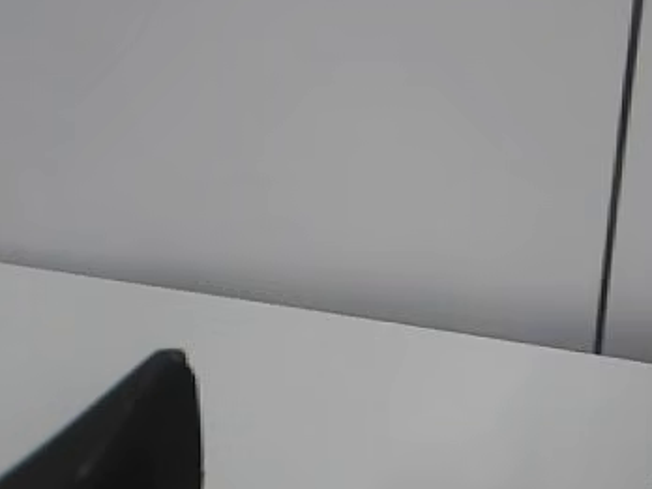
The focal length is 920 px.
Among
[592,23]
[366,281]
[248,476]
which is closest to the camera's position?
[592,23]

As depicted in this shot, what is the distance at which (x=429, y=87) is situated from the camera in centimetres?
39.3

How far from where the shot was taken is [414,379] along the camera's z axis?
44.2cm

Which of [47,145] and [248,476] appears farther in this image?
[47,145]

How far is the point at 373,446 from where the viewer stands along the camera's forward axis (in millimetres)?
415

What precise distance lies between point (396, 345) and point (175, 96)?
0.530 ft

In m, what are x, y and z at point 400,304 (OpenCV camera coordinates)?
(0.039, 0.032, 0.483)

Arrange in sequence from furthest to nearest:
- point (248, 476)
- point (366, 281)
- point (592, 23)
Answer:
1. point (366, 281)
2. point (248, 476)
3. point (592, 23)

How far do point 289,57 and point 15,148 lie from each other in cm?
17.6

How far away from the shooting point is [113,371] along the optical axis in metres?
0.47

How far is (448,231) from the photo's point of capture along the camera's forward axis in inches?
17.33

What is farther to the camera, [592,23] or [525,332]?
[525,332]

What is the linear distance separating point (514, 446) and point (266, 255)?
16.8 centimetres

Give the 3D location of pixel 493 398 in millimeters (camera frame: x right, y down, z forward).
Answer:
(79, 72, 428)

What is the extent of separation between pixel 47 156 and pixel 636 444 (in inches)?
12.88

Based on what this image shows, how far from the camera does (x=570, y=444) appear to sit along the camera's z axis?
1.316 ft

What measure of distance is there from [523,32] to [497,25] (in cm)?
1.1

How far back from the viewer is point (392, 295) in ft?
1.58

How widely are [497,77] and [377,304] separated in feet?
0.51

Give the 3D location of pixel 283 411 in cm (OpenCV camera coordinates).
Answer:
(-1.9, 7.8, 43.9)

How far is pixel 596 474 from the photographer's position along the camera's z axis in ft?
1.27

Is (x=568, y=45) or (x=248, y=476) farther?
(x=248, y=476)

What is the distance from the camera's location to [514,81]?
0.38 metres
